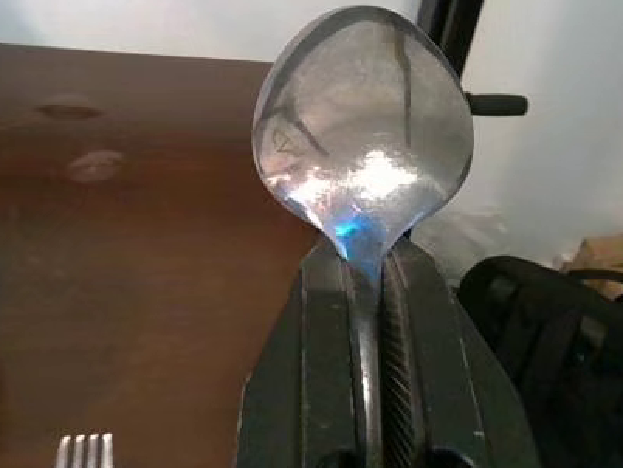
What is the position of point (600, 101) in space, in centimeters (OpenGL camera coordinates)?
(44.2, 20.4, -96.0)

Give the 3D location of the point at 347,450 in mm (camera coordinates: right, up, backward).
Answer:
(4, -22, -67)

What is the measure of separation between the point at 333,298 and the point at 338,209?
0.088 feet

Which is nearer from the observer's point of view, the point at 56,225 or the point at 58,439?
the point at 58,439

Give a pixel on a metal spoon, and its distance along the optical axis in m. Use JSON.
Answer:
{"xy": [366, 124], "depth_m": 0.116}

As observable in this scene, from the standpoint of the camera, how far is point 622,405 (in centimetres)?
89.4

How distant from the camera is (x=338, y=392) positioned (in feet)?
0.238

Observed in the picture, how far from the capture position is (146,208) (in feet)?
1.252

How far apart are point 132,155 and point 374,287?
0.363 meters

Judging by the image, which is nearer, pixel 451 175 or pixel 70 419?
pixel 451 175

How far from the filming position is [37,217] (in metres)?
0.360

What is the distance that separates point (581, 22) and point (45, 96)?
74.1 cm

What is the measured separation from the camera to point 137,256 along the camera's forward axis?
13.60 inches

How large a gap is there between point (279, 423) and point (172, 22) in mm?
830

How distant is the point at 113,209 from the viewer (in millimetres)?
376

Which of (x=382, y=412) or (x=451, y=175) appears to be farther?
(x=451, y=175)

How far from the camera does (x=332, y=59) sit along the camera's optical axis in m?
0.122

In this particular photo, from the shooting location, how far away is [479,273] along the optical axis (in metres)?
0.903
